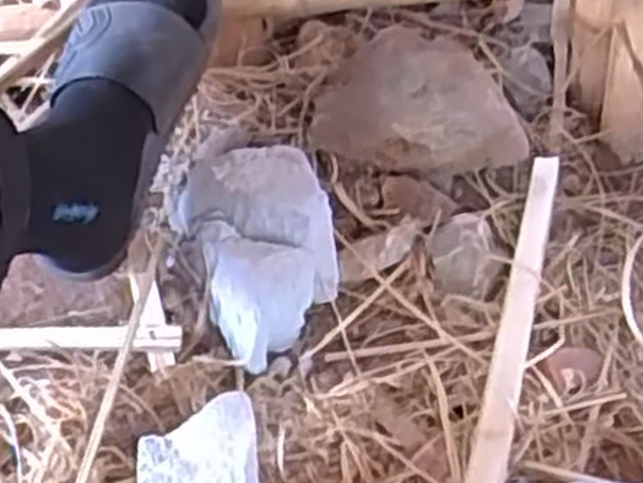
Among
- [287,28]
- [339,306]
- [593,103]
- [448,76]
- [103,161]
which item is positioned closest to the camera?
[103,161]

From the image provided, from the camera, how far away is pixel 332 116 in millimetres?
925

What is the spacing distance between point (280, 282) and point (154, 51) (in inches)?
8.14

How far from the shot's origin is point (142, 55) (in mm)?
769

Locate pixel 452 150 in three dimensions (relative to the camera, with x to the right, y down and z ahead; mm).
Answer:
(118, -82, 885)

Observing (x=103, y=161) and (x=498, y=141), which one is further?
(x=498, y=141)

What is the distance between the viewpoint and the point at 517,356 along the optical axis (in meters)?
0.74

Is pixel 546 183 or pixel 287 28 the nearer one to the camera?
pixel 546 183

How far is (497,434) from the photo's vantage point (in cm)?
67.6

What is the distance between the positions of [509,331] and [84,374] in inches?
12.56

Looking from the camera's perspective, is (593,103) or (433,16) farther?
(433,16)

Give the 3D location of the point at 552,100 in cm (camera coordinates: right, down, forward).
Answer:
(24.1, -14.7, 102.6)

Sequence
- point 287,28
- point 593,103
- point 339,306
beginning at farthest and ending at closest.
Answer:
point 287,28 > point 593,103 > point 339,306

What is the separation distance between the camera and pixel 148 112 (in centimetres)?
76.8

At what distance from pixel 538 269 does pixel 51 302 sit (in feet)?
1.33

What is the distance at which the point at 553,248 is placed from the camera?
85.5 cm

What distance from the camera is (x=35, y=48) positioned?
0.85 meters

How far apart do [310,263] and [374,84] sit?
220 mm

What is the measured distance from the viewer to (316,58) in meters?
1.05

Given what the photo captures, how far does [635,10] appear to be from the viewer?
90.9 centimetres

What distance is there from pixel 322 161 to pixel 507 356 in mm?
286

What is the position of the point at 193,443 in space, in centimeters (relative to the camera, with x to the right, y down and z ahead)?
(-8.1, 12.8, 62.7)

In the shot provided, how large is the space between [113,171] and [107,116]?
1.65 inches
